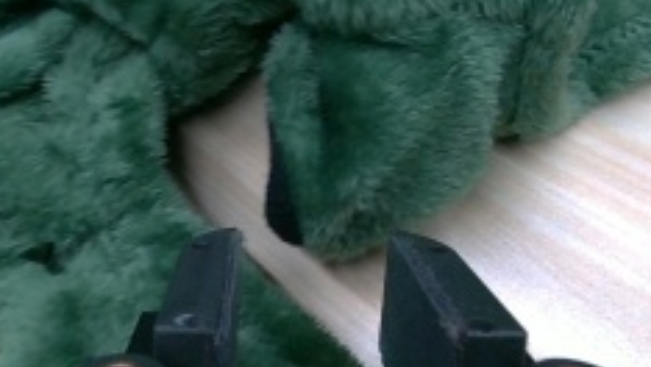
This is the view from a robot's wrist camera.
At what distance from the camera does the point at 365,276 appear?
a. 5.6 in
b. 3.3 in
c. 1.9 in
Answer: a.
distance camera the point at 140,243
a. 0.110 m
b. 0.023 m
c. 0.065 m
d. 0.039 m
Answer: a.
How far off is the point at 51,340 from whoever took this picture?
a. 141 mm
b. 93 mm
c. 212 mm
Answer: b.
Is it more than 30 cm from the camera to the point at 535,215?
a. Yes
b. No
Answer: b.
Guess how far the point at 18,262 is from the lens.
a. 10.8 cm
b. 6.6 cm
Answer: a.
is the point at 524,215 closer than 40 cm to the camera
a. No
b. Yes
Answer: b.
